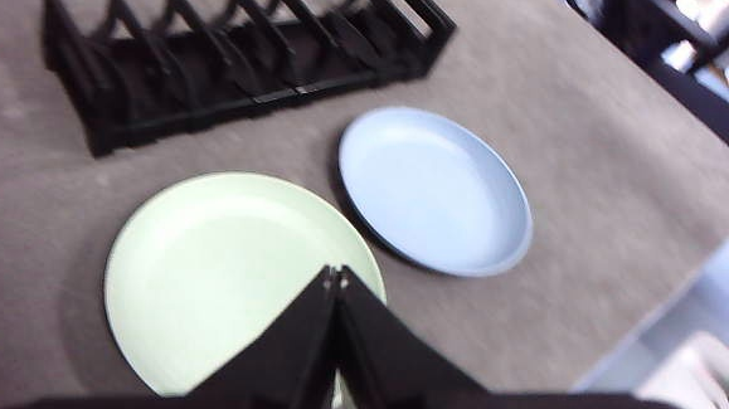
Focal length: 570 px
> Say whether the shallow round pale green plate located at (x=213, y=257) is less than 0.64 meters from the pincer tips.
Yes
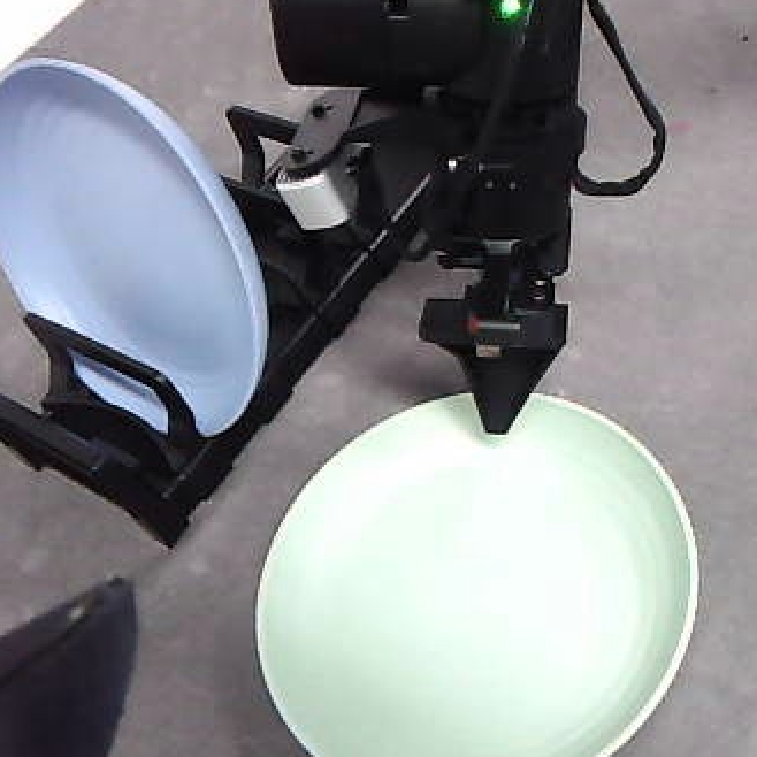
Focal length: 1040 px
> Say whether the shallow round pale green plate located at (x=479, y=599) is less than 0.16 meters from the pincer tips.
No
